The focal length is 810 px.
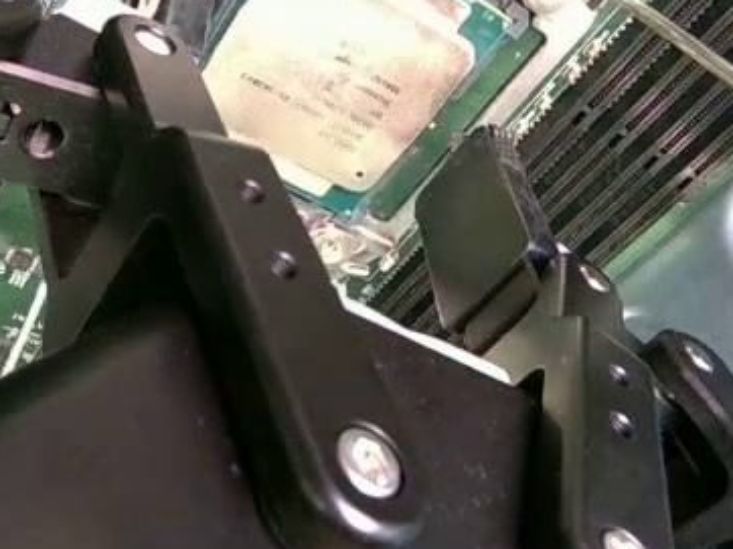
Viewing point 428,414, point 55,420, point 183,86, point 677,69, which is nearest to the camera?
point 55,420

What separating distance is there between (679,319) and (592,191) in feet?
0.112

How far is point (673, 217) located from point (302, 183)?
0.278ft

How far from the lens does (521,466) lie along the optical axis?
92 millimetres

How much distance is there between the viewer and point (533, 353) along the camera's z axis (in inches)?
4.54

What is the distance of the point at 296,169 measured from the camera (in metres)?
0.162

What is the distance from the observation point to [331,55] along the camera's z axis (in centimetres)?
14.5

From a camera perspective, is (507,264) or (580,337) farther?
(507,264)

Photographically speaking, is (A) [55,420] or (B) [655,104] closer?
(A) [55,420]

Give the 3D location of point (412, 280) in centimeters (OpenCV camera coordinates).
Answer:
(1.0, 0.1, 19.4)

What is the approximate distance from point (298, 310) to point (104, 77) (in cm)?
5.5

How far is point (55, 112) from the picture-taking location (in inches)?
4.14

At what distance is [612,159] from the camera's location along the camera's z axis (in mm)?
174

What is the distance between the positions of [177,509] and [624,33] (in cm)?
12.9

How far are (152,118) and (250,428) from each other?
0.045 metres

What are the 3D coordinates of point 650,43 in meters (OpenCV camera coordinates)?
(0.054, -0.045, 0.158)

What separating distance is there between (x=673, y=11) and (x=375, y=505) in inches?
4.86

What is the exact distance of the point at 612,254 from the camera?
19.3 centimetres

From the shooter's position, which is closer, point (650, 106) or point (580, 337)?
point (580, 337)

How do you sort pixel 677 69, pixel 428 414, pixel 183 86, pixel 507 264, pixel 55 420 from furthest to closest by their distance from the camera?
pixel 677 69, pixel 507 264, pixel 183 86, pixel 428 414, pixel 55 420

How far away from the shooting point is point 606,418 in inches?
3.83

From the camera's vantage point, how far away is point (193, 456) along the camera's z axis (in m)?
0.069

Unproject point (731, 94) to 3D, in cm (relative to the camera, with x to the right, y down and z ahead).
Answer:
(7.3, -3.6, 16.6)
